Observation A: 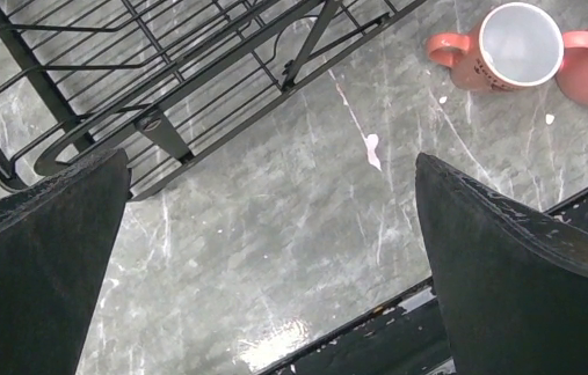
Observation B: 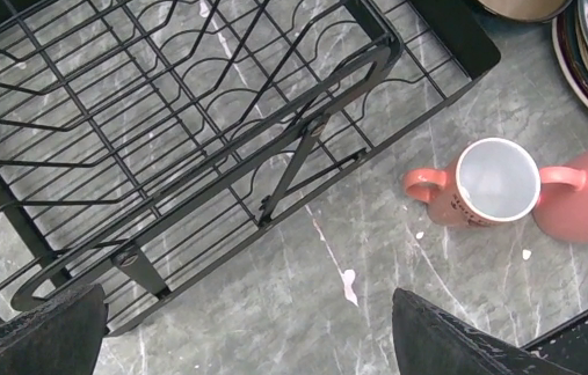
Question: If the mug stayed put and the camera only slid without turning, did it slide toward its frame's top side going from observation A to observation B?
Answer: yes

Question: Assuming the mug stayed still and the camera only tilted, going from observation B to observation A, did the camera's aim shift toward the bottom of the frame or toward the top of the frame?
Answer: toward the bottom of the frame

